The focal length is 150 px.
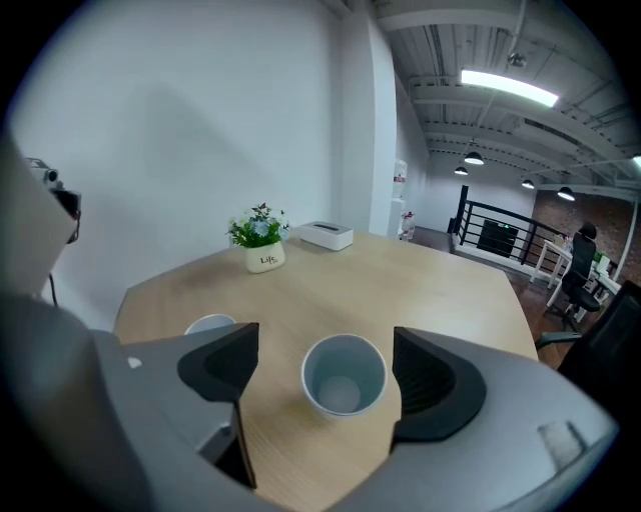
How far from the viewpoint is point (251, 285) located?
0.38 m

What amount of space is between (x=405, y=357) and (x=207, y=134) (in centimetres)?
76.6

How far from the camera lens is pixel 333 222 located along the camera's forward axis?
1146mm

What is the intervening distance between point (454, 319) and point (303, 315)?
1.060 feet

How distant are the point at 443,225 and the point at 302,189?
16.418 feet

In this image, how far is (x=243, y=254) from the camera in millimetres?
541

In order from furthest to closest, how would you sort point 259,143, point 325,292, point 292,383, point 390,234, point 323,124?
point 390,234 → point 323,124 → point 259,143 → point 325,292 → point 292,383

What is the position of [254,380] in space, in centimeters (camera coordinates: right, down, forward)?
(-9.6, 18.4, 16.9)

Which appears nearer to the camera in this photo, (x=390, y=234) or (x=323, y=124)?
(x=323, y=124)

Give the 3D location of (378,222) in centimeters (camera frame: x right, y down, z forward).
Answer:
(46.9, -25.6, 119.9)

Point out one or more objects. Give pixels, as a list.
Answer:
- cup (344, 375)

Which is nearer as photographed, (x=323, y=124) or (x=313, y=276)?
(x=313, y=276)

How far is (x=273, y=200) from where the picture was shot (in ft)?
2.35

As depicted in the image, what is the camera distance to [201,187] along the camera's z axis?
456 millimetres

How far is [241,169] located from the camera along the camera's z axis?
1.803 feet

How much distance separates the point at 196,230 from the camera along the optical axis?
1.598 feet

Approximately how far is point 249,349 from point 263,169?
745 millimetres

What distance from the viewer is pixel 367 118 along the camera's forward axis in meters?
0.78
